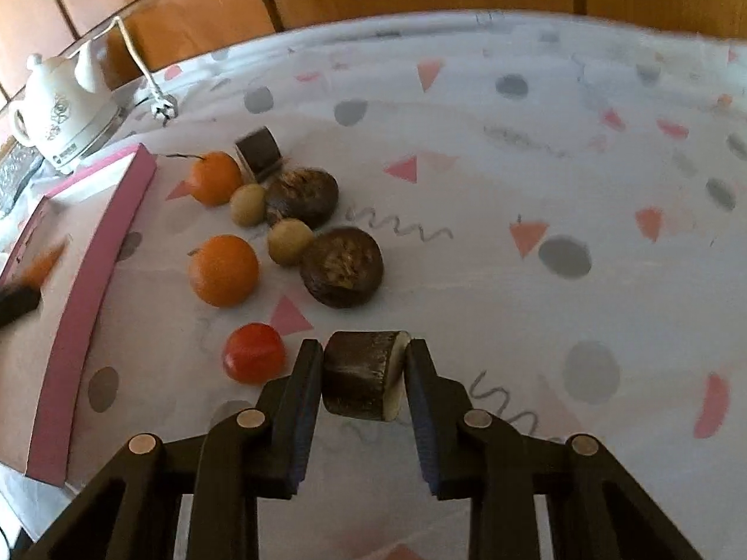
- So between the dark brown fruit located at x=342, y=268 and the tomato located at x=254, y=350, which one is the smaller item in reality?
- The tomato.
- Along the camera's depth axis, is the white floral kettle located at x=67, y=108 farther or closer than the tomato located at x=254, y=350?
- Farther.
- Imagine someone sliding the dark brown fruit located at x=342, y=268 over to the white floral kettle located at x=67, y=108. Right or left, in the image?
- Left.
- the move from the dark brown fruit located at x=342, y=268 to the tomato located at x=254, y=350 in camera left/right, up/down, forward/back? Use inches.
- Left 1.5 inches, down 1.4 inches and back 0.7 inches.
